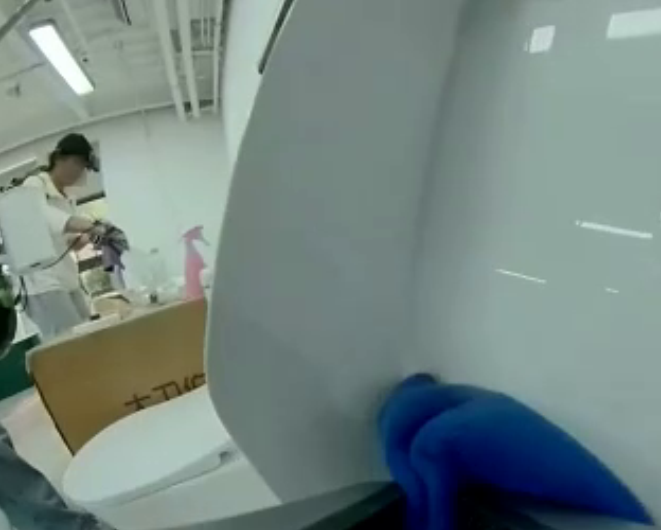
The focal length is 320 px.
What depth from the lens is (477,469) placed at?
8.0 centimetres

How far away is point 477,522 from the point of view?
0.213ft

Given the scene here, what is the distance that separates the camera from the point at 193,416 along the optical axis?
68.8cm

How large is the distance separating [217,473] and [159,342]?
442 mm

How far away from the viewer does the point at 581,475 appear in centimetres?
6.6

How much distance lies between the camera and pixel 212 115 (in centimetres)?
419.2

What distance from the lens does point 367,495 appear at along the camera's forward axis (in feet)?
0.272

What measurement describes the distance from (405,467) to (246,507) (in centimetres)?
63.9

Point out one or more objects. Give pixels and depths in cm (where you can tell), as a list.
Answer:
- cloth (475,454): 8.2 cm
- lid (611,107)

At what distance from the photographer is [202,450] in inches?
21.32

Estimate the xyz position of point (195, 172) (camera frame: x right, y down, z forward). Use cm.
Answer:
(-168.6, -115.2, 415.8)

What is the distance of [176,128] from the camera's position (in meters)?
4.107

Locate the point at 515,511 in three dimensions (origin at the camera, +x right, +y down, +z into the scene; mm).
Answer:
(45, 65, 58)
